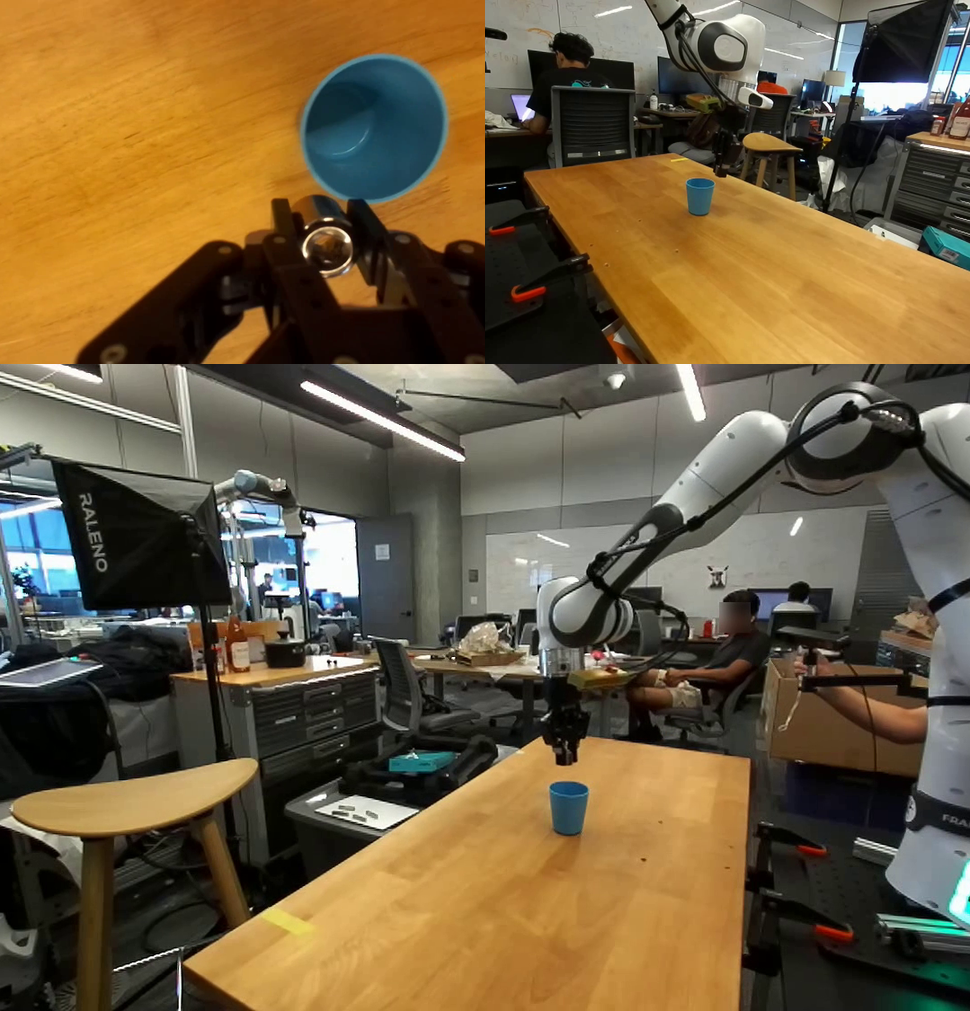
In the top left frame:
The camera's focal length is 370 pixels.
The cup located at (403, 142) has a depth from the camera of 22.6 centimeters.
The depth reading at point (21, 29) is 25.7 centimeters.
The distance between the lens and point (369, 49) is 25.7 centimeters.
